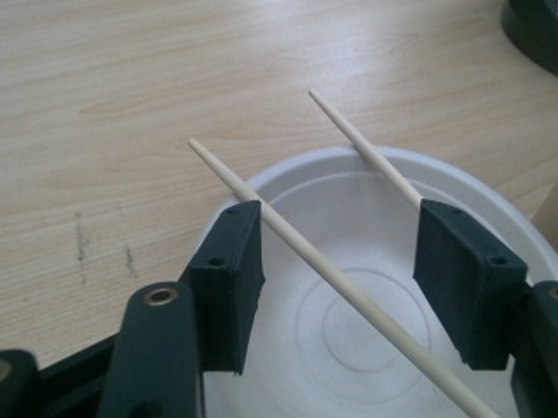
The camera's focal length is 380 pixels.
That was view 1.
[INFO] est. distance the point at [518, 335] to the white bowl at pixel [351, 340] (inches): 3.8
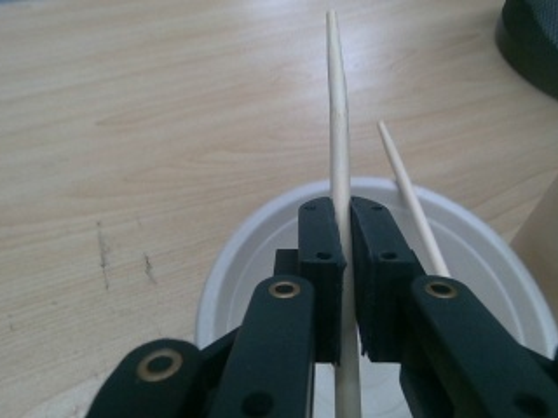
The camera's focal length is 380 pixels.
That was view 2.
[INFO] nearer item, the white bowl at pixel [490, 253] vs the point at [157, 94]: white bowl at pixel [490, 253]
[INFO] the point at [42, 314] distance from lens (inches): 7.3
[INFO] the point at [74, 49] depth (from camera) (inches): 12.0
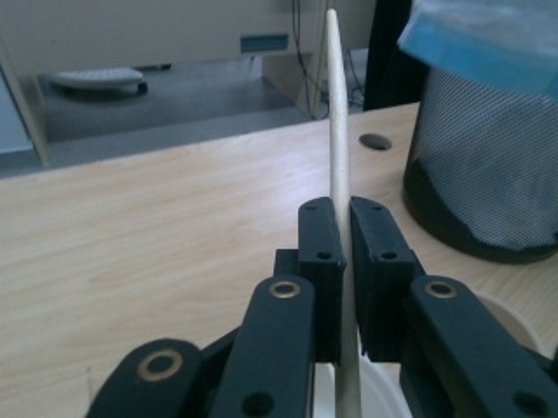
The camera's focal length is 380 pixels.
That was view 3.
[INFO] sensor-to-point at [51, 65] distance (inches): 51.2
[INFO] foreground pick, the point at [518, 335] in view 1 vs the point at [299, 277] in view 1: point at [518, 335] in view 1
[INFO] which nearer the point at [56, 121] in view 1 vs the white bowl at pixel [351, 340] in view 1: white bowl at pixel [351, 340] in view 1
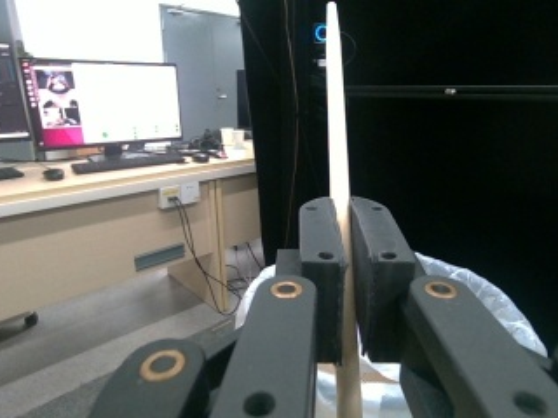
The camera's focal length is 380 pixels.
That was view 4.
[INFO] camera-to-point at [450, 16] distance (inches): 42.6
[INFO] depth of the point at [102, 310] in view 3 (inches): 12.0
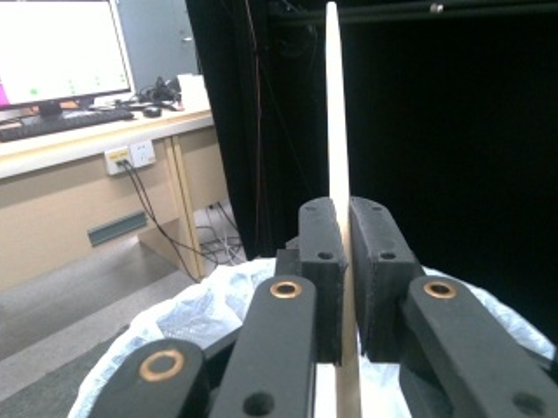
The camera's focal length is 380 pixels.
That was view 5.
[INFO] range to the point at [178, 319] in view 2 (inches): 7.2
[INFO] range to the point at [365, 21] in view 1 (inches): 12.2
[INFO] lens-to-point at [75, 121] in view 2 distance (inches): 10.2
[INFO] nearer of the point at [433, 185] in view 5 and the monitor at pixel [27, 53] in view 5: point at [433, 185] in view 5
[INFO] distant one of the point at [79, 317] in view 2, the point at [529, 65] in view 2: point at [529, 65] in view 2
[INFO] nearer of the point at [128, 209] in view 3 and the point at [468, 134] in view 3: point at [468, 134] in view 3
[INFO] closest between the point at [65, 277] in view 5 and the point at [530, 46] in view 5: point at [530, 46] in view 5
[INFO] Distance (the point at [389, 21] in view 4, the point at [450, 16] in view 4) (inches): 8.4
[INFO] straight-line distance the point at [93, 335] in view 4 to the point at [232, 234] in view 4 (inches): 29.7
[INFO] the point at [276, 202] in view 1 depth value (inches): 6.2
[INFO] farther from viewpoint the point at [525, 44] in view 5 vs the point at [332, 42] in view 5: point at [525, 44] in view 5
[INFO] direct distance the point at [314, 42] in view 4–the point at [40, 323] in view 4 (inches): 68.6
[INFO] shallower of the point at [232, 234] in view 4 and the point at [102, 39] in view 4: point at [232, 234] in view 4
